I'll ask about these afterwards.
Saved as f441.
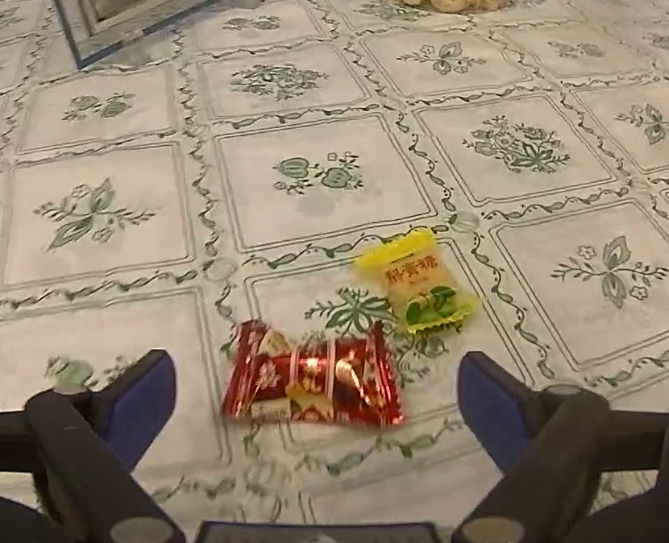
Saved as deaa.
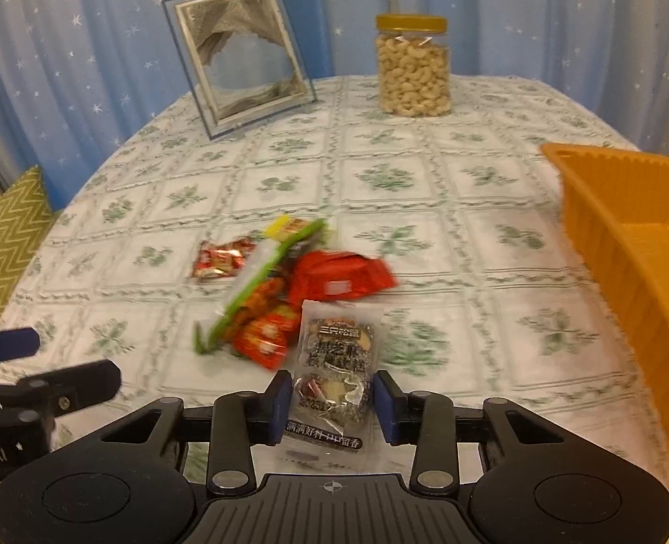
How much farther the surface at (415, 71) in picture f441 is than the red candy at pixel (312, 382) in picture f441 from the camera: 14.7 cm.
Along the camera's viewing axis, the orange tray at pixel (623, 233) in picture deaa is 14.1 cm out.
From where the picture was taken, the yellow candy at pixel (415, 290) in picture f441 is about 20.3 cm away.
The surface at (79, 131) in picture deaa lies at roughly 74.8 cm from the camera.
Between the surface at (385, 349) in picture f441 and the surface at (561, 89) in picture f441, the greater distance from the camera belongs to the surface at (561, 89) in picture f441.
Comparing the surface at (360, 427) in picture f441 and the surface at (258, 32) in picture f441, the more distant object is the surface at (258, 32) in picture f441.
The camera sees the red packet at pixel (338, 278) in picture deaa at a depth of 19.8 cm.
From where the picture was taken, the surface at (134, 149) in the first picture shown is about 26.8 cm away.
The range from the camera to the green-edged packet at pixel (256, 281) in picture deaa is 19.5 cm.
